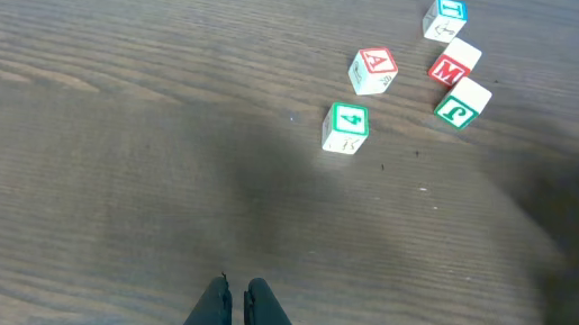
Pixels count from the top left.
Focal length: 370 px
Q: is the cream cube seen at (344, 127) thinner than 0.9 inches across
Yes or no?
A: No.
